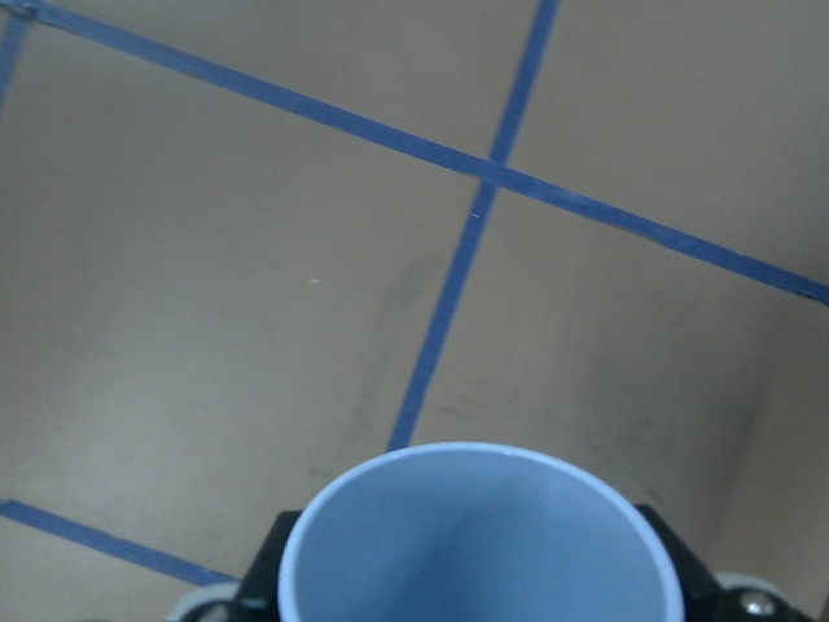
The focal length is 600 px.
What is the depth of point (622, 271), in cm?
30.2
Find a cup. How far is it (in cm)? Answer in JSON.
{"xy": [442, 531], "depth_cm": 15.0}
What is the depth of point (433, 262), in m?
0.301
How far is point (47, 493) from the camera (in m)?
0.300
